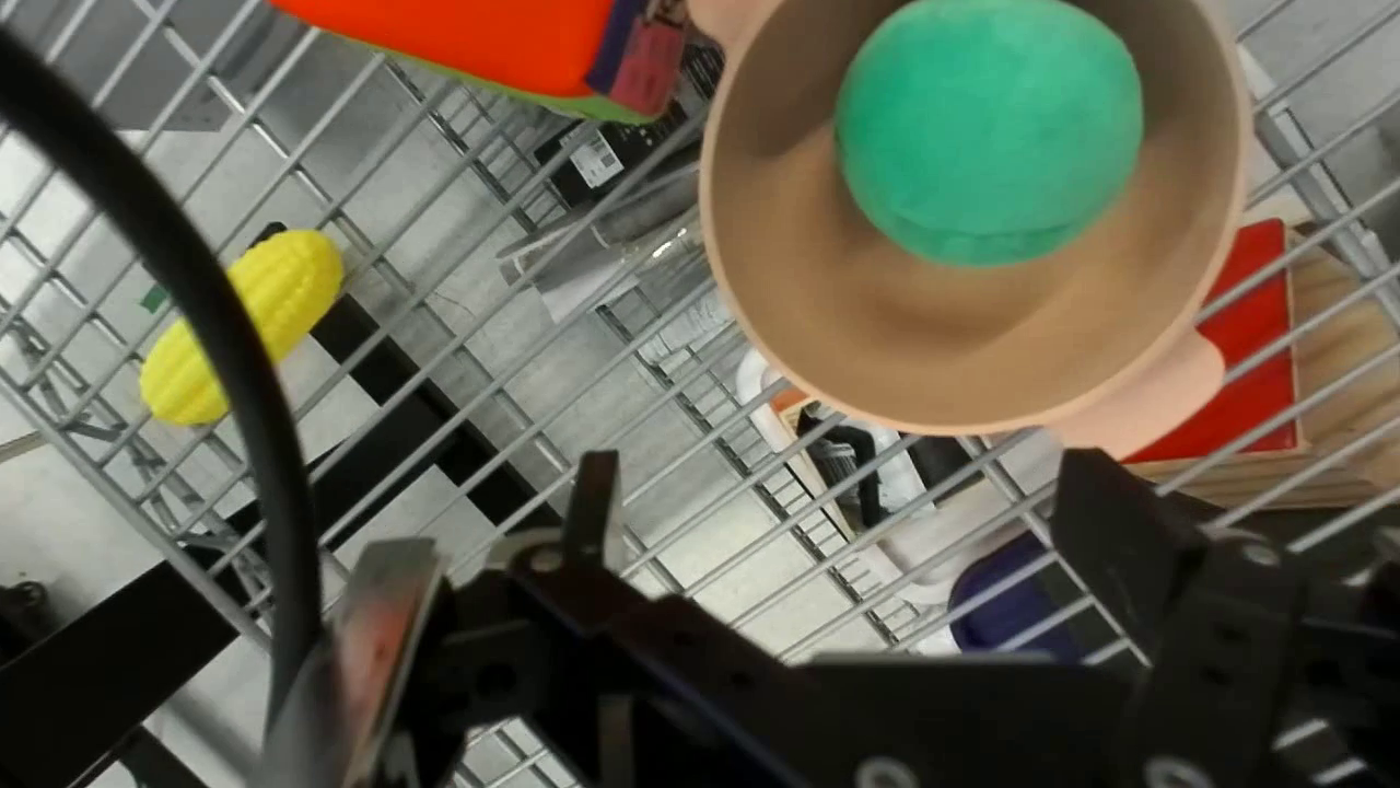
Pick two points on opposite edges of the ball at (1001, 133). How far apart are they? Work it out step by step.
Actual span ≈ 6.6 cm
Edges: (836, 133), (1143, 133)
Span in the image = 1143 − 836 = 307 px
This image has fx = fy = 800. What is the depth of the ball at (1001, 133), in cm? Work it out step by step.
Distance from the camera = focal length × actual span ÷ span in the image = 800 × 6.6 ÷ 307 = 17.2 cm
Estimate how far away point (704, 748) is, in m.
0.08
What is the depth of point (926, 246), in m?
0.19
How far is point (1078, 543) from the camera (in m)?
0.15
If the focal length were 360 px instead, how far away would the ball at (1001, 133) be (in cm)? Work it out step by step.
Distance from the camera = focal length × actual span ÷ span in the image = 360 × 6.6 ÷ 307 = 7.7 cm
